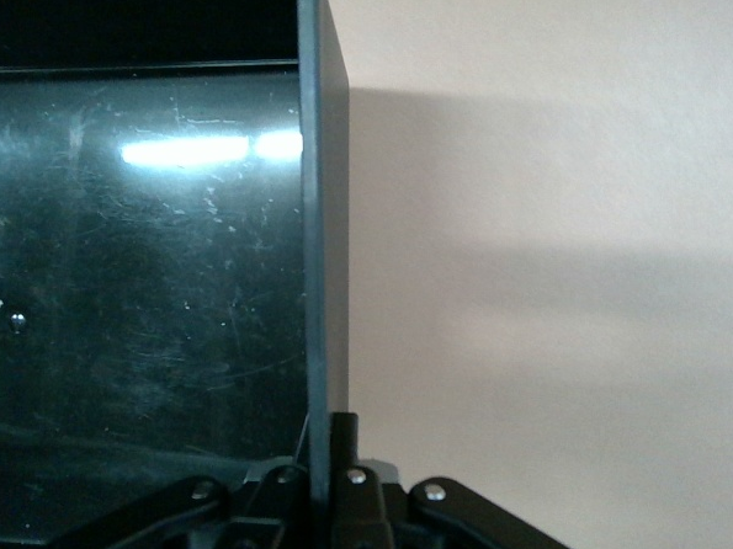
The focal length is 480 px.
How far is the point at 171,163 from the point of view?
20.9 cm

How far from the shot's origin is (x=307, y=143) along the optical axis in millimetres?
99

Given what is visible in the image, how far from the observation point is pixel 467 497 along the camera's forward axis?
10.9 cm

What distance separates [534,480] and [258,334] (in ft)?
0.538

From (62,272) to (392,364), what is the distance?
0.164 m

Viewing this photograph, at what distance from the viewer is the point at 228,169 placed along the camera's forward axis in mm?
208

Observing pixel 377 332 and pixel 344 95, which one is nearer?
pixel 344 95

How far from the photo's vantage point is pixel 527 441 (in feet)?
0.811

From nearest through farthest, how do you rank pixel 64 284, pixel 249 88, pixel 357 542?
pixel 357 542, pixel 249 88, pixel 64 284

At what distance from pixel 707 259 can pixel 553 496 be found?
14.3 centimetres

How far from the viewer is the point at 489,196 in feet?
0.731

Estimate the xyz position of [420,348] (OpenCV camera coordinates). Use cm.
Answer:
(2.7, 3.7, 23.9)

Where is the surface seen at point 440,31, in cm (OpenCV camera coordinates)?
(3.3, -10.8, 20.9)

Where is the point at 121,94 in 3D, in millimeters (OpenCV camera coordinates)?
(-107, -79, 207)

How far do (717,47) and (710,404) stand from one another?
17.0 cm

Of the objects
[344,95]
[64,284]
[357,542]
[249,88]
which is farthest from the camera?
[64,284]

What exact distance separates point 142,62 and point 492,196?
16.5 centimetres

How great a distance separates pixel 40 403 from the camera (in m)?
0.231

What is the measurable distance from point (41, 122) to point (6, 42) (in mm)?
35

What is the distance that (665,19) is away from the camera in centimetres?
20.5

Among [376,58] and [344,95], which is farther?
[376,58]

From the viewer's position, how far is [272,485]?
4.52 inches

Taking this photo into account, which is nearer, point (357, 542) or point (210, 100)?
point (357, 542)
